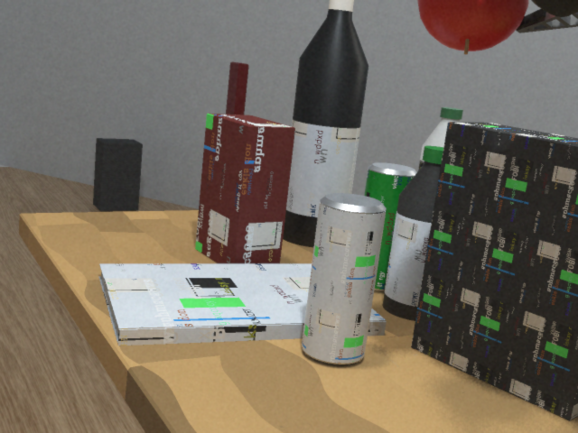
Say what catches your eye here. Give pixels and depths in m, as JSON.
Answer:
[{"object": "box", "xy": [244, 189], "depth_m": 0.758}, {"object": "book", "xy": [209, 302], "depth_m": 0.648}]

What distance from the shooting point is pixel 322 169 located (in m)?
0.894

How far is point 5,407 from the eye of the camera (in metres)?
1.880

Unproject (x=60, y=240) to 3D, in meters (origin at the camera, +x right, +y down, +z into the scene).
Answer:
(-0.262, 0.028, 0.827)

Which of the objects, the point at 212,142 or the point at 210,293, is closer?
the point at 210,293

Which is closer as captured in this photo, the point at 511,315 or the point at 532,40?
the point at 511,315

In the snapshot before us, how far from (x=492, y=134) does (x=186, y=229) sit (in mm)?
480

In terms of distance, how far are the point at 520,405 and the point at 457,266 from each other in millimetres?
118

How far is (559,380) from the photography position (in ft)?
1.761

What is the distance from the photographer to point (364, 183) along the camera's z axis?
378.6cm

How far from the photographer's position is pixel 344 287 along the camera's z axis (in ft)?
1.840

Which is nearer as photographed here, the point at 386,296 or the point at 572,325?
the point at 572,325

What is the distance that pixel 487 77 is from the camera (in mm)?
3440

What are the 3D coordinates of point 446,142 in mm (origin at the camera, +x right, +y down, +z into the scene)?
(130, -61, 591)

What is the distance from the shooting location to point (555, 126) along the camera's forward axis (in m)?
3.351

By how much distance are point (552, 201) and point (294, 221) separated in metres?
0.432

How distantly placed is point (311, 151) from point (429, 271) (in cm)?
32.0

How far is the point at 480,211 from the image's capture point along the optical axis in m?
0.574
